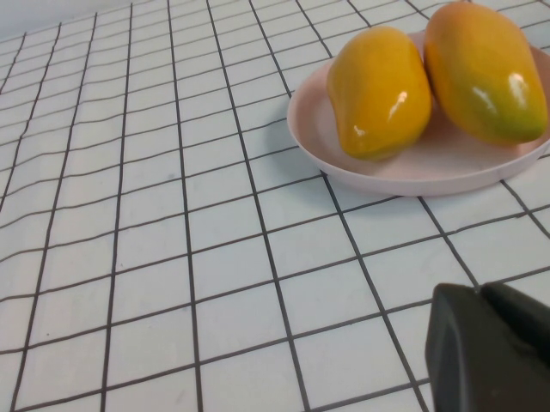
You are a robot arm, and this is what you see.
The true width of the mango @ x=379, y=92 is 6.1 centimetres.
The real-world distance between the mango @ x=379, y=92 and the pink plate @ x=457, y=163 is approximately 6.8 centimetres.
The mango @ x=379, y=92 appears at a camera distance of 31.2 centimetres.
